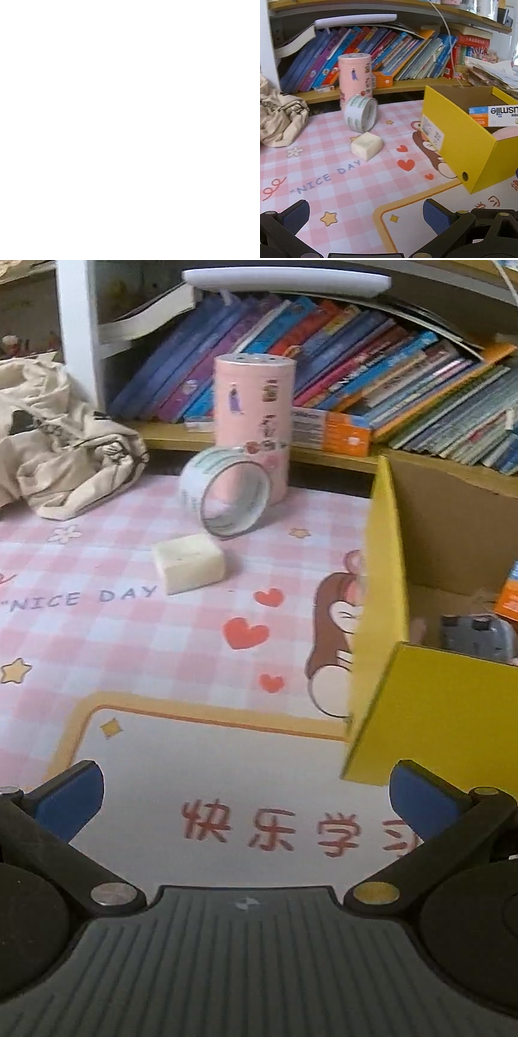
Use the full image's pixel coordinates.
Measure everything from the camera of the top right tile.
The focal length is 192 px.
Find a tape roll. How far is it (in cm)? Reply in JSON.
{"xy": [361, 113], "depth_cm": 39.2}
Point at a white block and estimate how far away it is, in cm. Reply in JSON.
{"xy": [366, 145], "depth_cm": 36.7}
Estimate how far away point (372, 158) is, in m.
0.380
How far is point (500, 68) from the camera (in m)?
0.616
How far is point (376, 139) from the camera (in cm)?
38.1
